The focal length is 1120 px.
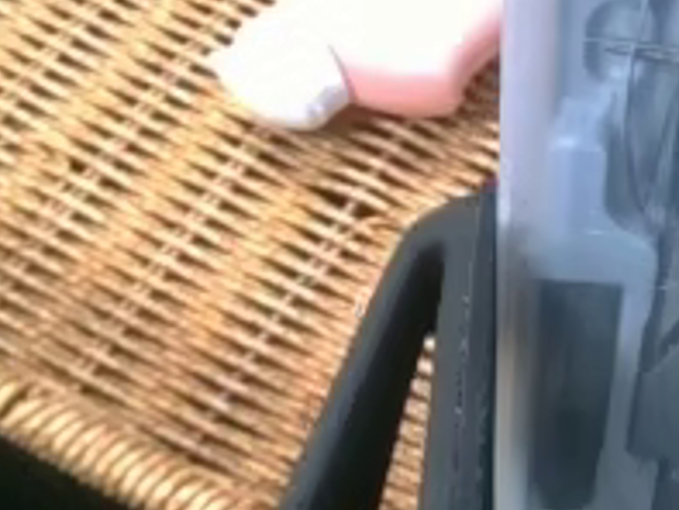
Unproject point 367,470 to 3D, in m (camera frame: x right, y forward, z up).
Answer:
(0.003, 0.092, -0.018)

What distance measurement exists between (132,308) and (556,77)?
18.2cm

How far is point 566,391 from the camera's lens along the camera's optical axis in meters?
0.120

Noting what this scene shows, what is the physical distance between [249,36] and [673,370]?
0.176 meters

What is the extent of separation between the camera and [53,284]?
0.275 meters

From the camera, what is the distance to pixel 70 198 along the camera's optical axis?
0.284m

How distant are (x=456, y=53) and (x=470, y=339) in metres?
0.170

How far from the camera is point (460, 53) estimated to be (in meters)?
0.262

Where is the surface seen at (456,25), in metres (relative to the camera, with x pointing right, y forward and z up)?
(0.028, 0.262, 0.053)

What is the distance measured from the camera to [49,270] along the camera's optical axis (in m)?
0.277

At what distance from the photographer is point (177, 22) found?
30.4cm

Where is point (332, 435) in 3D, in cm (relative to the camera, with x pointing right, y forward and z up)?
(0.0, 9.2, -1.5)

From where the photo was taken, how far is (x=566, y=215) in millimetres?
109

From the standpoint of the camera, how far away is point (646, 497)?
12.6 cm

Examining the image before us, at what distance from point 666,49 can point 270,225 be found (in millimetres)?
183

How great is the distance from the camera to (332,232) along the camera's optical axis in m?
0.272
